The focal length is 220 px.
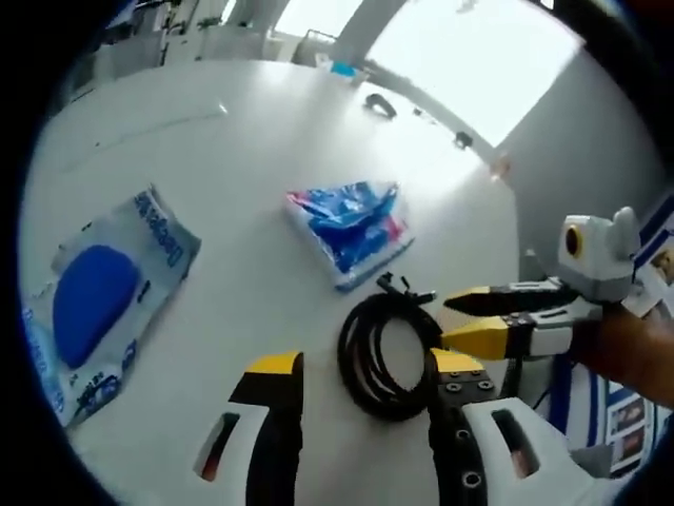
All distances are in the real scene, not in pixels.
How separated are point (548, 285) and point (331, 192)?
0.259m

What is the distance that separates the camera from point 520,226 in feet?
5.569

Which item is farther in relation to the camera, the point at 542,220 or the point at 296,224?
the point at 542,220

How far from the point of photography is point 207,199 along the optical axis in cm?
17.5

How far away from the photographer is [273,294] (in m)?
0.161

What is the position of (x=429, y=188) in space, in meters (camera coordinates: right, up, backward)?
(0.145, 0.144, -0.424)

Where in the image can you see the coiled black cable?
(381,353)

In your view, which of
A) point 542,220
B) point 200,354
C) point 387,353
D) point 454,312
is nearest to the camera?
point 200,354

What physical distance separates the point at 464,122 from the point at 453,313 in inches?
83.40

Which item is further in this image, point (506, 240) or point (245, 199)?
point (506, 240)

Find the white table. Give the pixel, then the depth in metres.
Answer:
[263, 190], 0.214 metres

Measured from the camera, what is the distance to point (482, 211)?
0.540m

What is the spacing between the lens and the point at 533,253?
124.0 cm

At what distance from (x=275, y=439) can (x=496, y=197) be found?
0.996 metres

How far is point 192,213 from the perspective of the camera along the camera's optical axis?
160mm

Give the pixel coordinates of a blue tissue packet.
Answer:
[350, 230]

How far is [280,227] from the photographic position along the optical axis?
20.0 cm

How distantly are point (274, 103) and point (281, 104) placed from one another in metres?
0.017

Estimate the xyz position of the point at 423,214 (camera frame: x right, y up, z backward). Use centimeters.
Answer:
(10.6, 7.1, -34.3)

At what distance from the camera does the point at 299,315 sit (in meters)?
0.163

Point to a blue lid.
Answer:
(100, 300)
